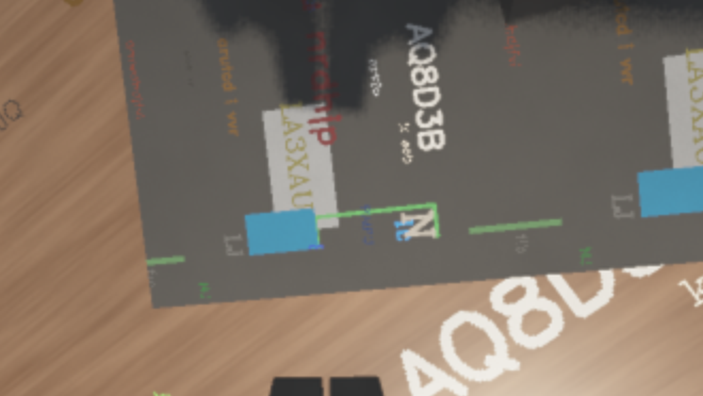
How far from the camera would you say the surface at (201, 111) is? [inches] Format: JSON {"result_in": 9.4}
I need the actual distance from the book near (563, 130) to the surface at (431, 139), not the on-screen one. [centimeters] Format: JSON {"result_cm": 3.6}
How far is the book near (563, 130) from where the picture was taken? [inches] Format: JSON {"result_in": 8.8}
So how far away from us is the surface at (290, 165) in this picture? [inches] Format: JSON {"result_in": 9.2}
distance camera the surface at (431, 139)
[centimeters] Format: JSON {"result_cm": 22.8}
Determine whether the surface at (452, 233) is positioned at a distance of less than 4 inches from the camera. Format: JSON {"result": false}
